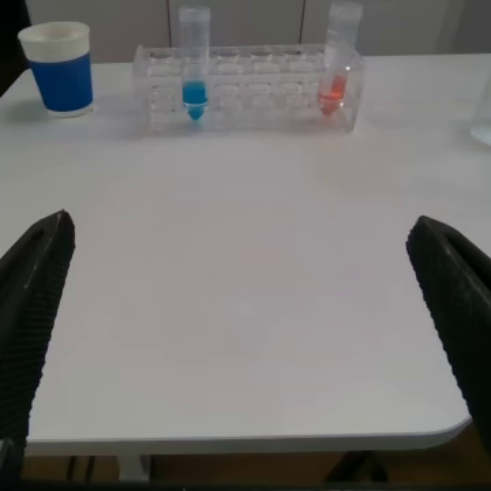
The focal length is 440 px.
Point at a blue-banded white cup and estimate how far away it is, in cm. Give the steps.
Position in the image: (53, 41)
Edge pixels: (34, 71), (89, 67)
Size in the image = √((89 - 34)² + (71 - 67)²) = 55 px
Actual size ≈ 6.1 cm
Depth = focal length · actual size / size in the image = 440 · 6.1 / 55 = 48.8 cm
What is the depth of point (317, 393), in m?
0.247
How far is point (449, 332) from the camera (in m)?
0.098
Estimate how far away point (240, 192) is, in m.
0.399
